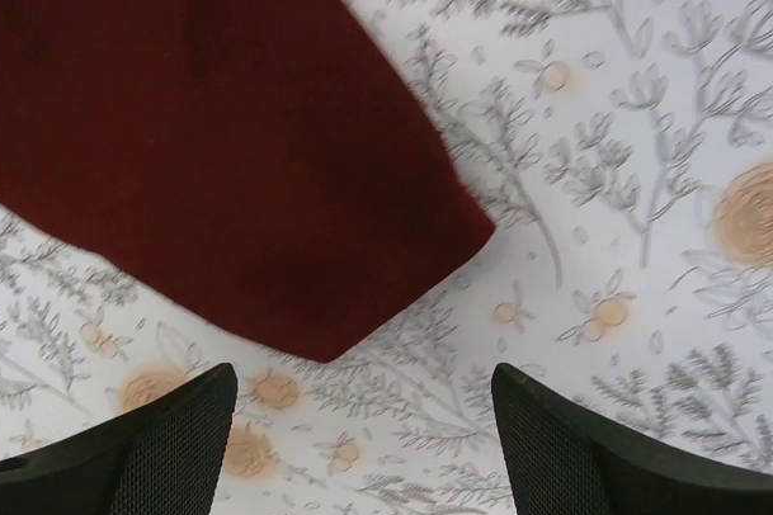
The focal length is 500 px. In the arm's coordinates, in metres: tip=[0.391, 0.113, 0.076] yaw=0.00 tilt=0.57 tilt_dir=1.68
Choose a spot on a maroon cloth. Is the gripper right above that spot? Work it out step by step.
Maroon cloth: pixel (235, 149)
Spot straight below the gripper: (374, 311)
Offset right in the image ~ -0.053 m
Offset up in the image ~ 0.064 m
Image right, in the arm's axes = (cos(yaw), sin(yaw)) = (cos(0.00), sin(0.00)) = (1.000, 0.000)
Image up, in the arm's axes = (-sin(yaw), cos(yaw)) = (0.000, 1.000)
Move = offset right * image right + offset up * image up = -0.053 * (1.000, 0.000) + 0.064 * (0.000, 1.000) = (-0.053, 0.064) m
Goal = tip + move = (0.391, 0.113) + (-0.053, 0.064) = (0.338, 0.177) m
Length of the move = sqrt((-0.053)**2 + 0.064**2) = 0.083 m
Lined up (within 0.02 m)? 0.083 >= 0.02, so no
